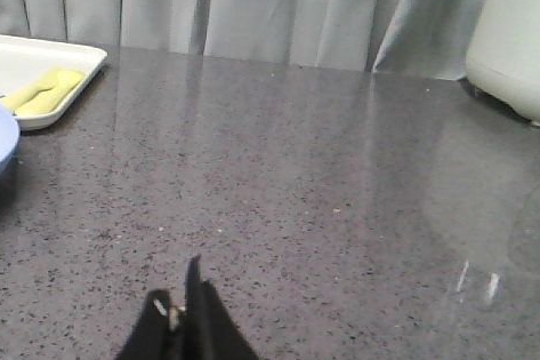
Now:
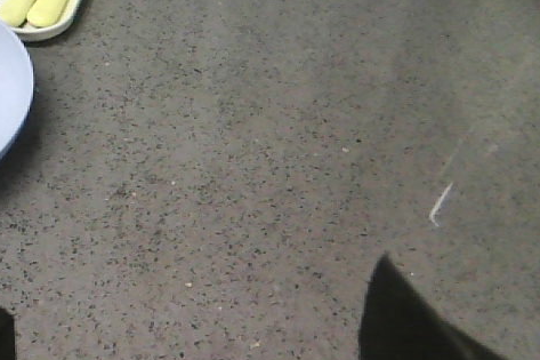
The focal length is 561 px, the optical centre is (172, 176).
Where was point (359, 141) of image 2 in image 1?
[348, 204]
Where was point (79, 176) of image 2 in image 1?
[59, 222]
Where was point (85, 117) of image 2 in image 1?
[68, 181]
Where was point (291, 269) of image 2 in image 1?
[296, 299]
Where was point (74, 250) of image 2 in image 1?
[51, 279]
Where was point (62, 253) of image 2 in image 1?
[37, 281]
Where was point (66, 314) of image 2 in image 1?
[39, 333]
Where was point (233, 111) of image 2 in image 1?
[219, 181]
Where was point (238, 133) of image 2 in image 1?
[225, 196]
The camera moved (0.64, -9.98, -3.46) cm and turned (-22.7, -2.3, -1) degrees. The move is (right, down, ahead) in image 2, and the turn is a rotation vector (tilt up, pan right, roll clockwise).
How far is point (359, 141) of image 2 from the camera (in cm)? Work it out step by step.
Match in image 1: (348, 204)
Lens distortion: small
With the camera's turn undone = (348, 204) rotated by (22.7, 2.3, 1) degrees = (386, -24)
Shift in y = -24 - 141 = -165 px
Pixels from centre = -24 - 176 = -200 px
Depth = (focal length * move down - pixels from centre * move ahead) / shift = (561 * (-9.98) - (-200) * (-3.46)) / (-165) = (-5598.78 - 692) / (-165) = -6290.78 / (-165) = 38.1 cm
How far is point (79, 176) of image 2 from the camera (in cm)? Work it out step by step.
Match in image 1: (59, 222)
Lens distortion: small
With the camera's turn undone = (59, 222) rotated by (22.7, 2.3, 1) degrees = (79, -8)
Shift in y = -8 - 176 = -184 px
Pixels from centre = -8 - 176 = -184 px
Depth = (focal length * move down - pixels from centre * move ahead) / shift = (561 * (-9.98) - (-184) * (-3.46)) / (-184) = (-5598.78 - 636.64) / (-184) = -6235.42 / (-184) = 33.9 cm
